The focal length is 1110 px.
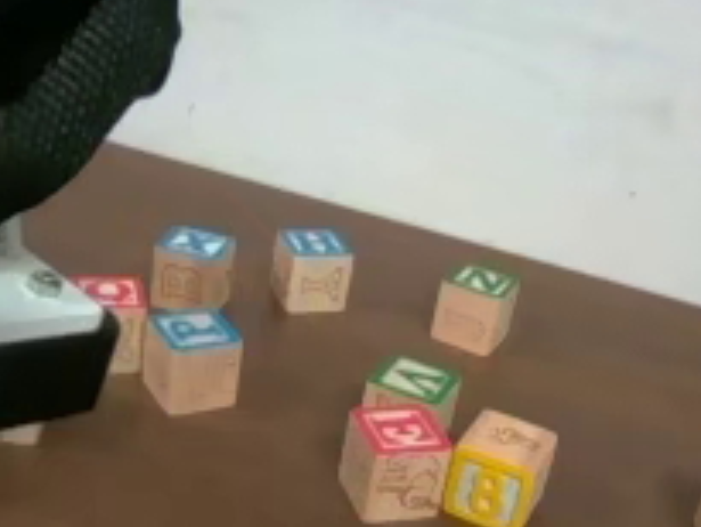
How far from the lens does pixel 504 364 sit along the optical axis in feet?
1.708

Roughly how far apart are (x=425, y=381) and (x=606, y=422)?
102mm

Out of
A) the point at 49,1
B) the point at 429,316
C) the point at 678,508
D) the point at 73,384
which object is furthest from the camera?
the point at 429,316

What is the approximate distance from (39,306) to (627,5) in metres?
0.423

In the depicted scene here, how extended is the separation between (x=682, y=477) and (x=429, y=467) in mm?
128

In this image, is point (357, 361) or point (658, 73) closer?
point (357, 361)

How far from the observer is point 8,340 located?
0.230 m

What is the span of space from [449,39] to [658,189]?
13.8 cm

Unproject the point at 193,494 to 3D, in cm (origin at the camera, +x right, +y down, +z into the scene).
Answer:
(-5.7, 8.4, 39.7)

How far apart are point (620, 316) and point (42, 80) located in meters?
0.478

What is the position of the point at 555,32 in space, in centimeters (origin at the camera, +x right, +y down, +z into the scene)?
(10.6, -11.9, 59.5)

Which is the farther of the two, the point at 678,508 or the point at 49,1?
the point at 678,508

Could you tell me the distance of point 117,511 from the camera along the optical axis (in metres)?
0.380

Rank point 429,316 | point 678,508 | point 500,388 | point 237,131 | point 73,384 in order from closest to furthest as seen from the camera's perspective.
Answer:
point 73,384
point 678,508
point 500,388
point 429,316
point 237,131

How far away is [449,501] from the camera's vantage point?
1.325ft

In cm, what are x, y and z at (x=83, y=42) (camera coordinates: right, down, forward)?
(-3.5, -2.9, 14.8)

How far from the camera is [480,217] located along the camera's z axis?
2.107ft

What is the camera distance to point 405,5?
2.022ft

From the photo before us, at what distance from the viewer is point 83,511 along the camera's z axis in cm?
37.7

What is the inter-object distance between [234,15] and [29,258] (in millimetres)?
422

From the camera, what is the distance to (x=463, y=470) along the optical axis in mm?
399

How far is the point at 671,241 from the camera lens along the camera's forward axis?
611 mm
